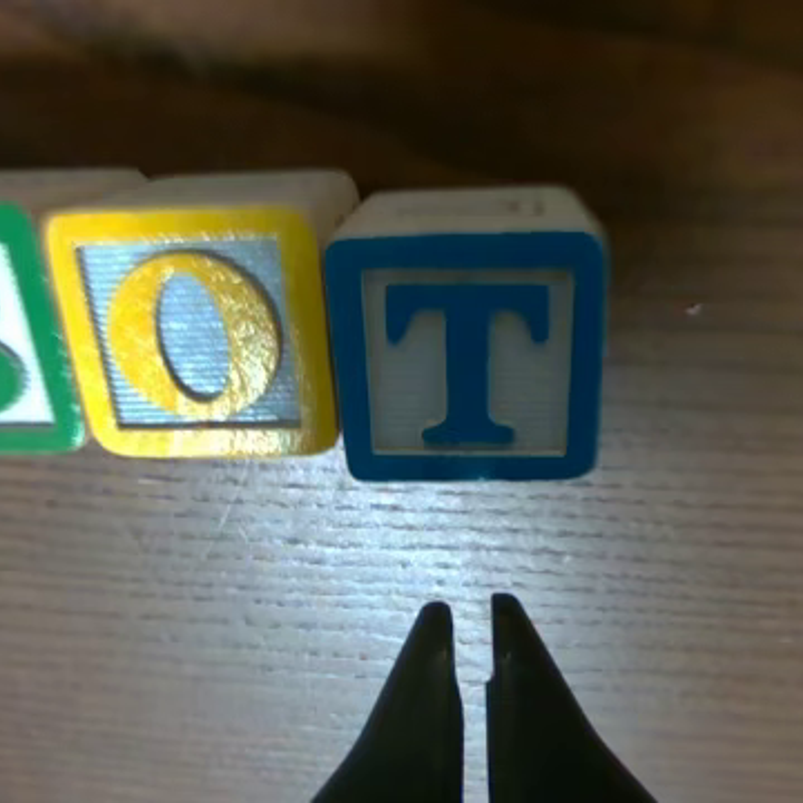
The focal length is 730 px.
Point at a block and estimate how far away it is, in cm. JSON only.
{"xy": [467, 268], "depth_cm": 7.6}
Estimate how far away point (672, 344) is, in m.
0.110
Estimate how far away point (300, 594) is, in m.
0.132
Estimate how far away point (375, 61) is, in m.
0.097
